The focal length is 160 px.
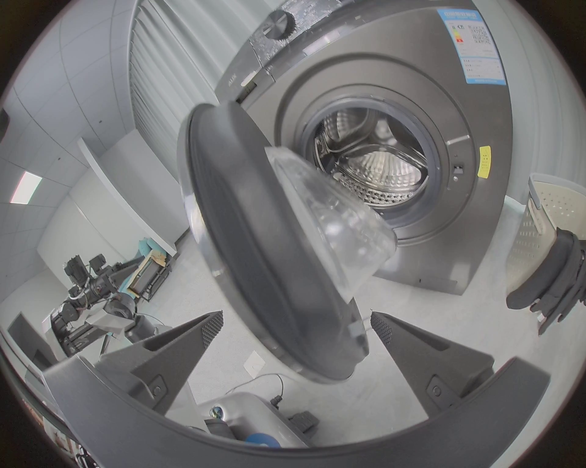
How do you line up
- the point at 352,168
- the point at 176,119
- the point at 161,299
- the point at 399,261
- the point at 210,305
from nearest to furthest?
the point at 399,261 < the point at 352,168 < the point at 210,305 < the point at 176,119 < the point at 161,299

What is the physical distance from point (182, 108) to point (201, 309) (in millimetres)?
1889

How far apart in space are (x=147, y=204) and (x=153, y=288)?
1.689 m

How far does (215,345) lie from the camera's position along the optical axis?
2.441ft

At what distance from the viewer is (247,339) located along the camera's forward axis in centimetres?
69.1

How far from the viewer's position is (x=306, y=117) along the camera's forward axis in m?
0.288

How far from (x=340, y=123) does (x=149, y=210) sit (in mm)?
3570

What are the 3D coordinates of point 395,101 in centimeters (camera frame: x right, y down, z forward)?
(15.9, -20.5, 17.3)

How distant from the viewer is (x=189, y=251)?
7.225 feet

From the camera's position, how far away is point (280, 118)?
315mm

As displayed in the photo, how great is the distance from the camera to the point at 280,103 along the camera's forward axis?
0.916 ft

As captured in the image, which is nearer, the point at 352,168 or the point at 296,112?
the point at 296,112

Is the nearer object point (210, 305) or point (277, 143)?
point (277, 143)

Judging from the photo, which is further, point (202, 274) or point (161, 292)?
point (161, 292)

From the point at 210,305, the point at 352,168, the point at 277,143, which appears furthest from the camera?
the point at 210,305

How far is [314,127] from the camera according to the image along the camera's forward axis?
0.962ft

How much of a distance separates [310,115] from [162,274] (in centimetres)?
267.5

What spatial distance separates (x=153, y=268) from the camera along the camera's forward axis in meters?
1.789

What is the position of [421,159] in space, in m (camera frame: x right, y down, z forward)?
(0.432, -0.251, 0.414)

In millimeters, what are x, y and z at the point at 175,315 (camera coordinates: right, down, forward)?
(-1112, 778, 1185)

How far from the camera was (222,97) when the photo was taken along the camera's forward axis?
1.074ft

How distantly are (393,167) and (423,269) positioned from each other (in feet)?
1.211

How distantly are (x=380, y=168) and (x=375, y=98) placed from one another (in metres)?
0.399
